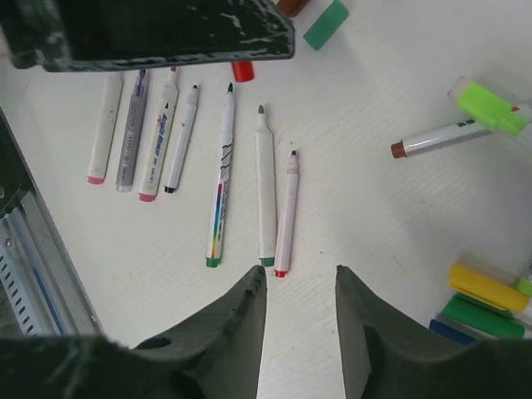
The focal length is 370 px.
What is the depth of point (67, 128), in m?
0.35
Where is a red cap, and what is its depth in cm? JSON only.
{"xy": [243, 68], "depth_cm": 15.2}
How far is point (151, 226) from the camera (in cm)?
31.0
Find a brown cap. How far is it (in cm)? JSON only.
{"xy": [399, 152], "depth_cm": 21.4}
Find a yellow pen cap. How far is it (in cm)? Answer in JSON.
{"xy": [467, 281], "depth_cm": 20.2}
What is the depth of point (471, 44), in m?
0.20
